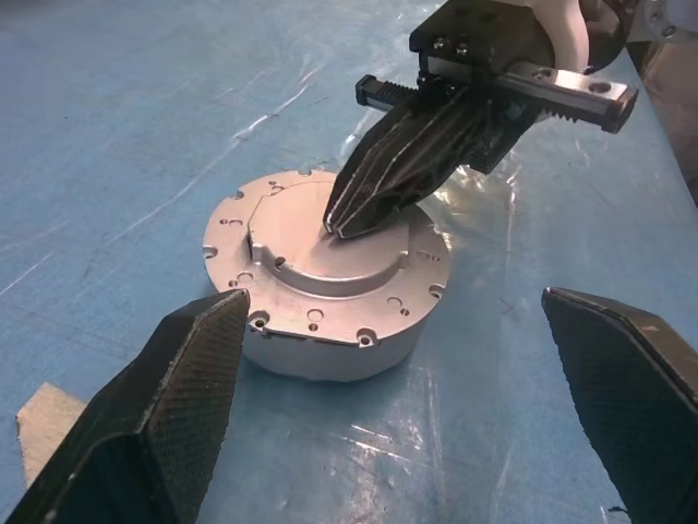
The motor housing located at column 328, row 290 — depth in millimeters? Reply in plain English. Answer: It's 140 millimeters away.
The point at column 56, row 359 — depth in millimeters? Reply in plain English. Answer: It's 161 millimeters away.
The point at column 452, row 492 — depth in millimeters? Reply in plain English. Answer: It's 142 millimeters away.
The point at column 315, row 27 — depth in millimeters? Reply in plain English. Answer: It's 405 millimeters away.
The point at column 558, row 152 — depth in millimeters? Reply in plain English. Answer: It's 309 millimeters away.
The point at column 471, row 241 — depth in millimeters? Reply in plain English. Answer: It's 232 millimeters away.
